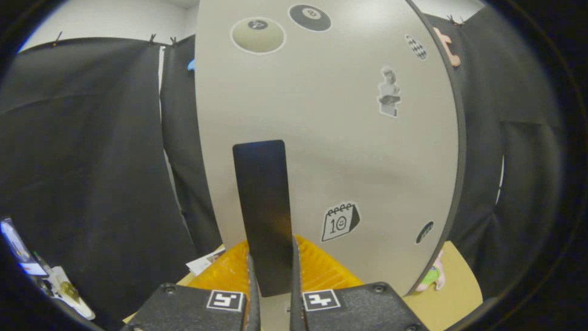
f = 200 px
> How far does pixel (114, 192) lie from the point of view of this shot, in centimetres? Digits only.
69.2
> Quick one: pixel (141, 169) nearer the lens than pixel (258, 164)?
No
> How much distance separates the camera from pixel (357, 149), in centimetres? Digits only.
16.4
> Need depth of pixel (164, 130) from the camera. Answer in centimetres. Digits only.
99.6
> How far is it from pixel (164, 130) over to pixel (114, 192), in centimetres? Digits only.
52.7
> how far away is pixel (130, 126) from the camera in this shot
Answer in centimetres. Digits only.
78.6
